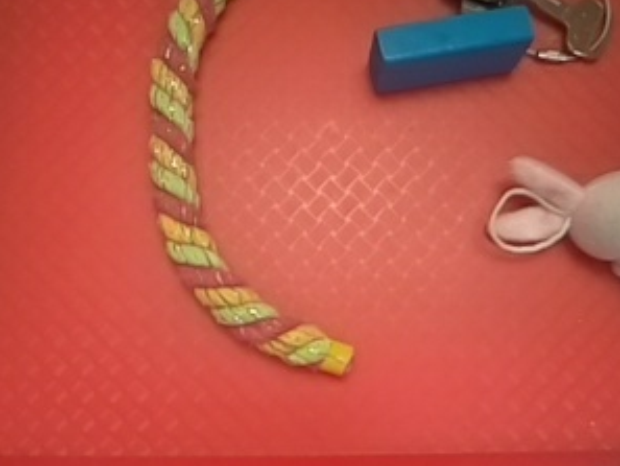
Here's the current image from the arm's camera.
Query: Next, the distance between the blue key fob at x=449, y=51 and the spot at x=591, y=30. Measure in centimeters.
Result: 7.6
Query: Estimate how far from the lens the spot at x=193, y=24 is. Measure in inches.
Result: 11.6
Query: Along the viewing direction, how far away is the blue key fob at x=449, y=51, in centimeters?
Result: 27.4
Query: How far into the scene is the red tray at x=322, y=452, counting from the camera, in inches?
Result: 10.7
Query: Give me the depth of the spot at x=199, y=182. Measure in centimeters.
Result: 29.4
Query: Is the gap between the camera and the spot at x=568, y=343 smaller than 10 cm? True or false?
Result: false
